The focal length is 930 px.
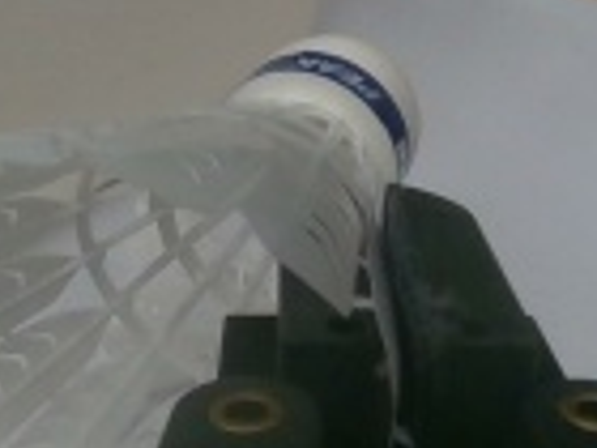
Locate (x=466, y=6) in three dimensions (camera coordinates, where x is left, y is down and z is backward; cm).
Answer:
(-7.3, -9.4, -40.1)

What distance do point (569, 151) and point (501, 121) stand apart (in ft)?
0.09

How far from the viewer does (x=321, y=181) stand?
0.370 ft

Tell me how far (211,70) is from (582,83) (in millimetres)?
149

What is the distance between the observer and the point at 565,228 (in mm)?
318

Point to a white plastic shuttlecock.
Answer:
[100, 283]

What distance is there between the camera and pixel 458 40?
38.6 cm

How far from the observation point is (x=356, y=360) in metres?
0.08

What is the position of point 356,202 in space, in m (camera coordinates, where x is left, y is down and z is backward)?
(-0.007, -0.003, -0.116)

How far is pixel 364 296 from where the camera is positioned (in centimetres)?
9.7

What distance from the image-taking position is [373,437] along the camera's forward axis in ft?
0.27

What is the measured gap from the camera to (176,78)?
0.31 metres

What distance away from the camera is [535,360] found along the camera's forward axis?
0.08 m

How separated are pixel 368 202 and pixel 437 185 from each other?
0.707 ft
